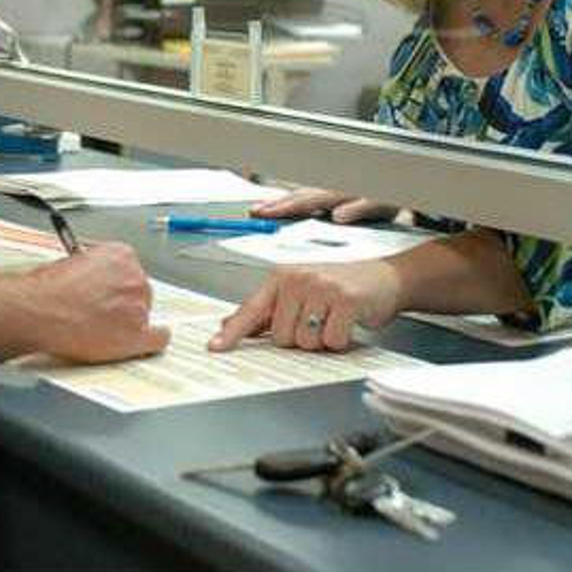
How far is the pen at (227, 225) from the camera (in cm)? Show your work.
Opposite edges: (160, 223), (281, 226)
Actual size across the view ≈ 13.9 cm
Apparent size = √((281 − 160)² + (226 − 223)²) = 121 px
Focal length ≈ 1610 px
Distance = focal length × actual size ÷ apparent size = 1610 × 13.9 ÷ 121 = 185.0 cm
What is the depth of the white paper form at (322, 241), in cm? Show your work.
Opposite edges: (218, 243), (422, 241)
Actual size across the view ≈ 22.1 cm
Apparent size = √((422 − 218)² + (243 − 241)²) = 204 px
Distance = focal length × actual size ÷ apparent size = 1610 × 22.1 ÷ 204 = 174.4 cm
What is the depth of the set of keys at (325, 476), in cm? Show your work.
Opposite edges: (184, 470), (439, 536)
Actual size across the view ≈ 15.8 cm
Apparent size = √((439 − 184)² + (536 − 470)²) = 263 px
Distance = focal length × actual size ÷ apparent size = 1610 × 15.8 ÷ 263 = 96.7 cm
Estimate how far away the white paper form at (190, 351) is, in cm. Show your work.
Opposite edges: (32, 374), (419, 361)
Actual size across the view ≈ 29.8 cm
Apparent size = √((419 − 32)² + (374 − 361)²) = 387 px
Distance = focal length × actual size ÷ apparent size = 1610 × 29.8 ÷ 387 = 124.0 cm
